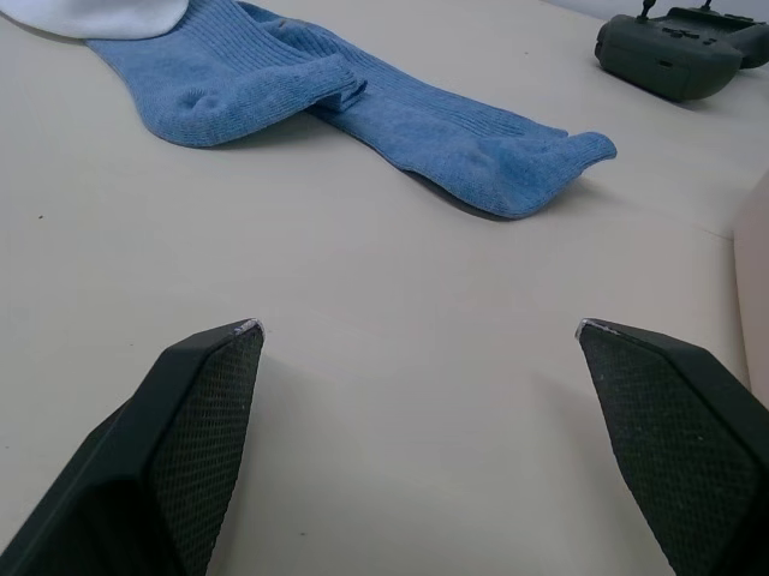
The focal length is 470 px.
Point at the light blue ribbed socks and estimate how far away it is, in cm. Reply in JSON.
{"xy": [349, 102], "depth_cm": 21.2}
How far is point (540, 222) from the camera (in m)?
0.188
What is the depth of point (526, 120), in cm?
23.8
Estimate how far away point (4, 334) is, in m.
0.107
